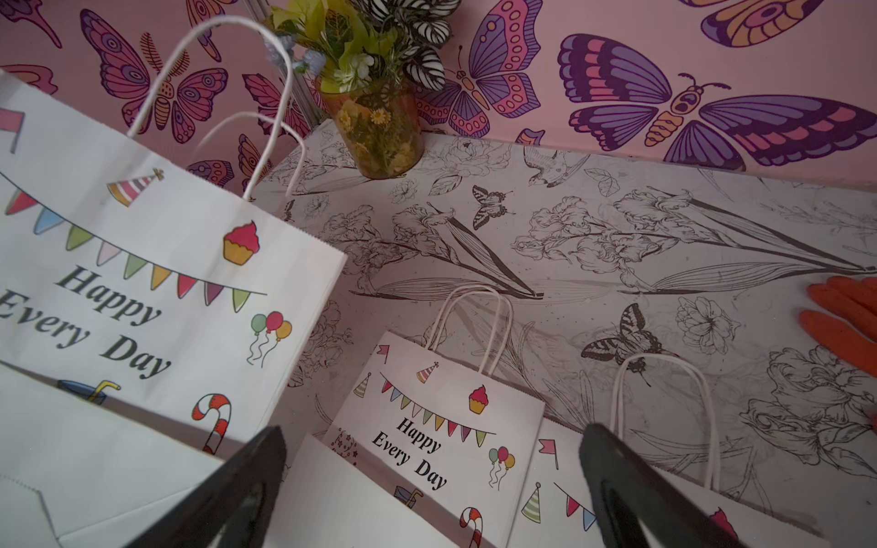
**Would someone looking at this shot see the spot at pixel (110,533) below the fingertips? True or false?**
True

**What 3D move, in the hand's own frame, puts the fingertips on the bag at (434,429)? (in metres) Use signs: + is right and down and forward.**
0.002, 0.201, 0.160

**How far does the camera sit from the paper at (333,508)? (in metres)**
0.292

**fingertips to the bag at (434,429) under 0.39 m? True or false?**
True

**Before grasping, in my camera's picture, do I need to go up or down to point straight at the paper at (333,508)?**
down

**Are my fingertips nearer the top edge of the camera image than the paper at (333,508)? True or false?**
True

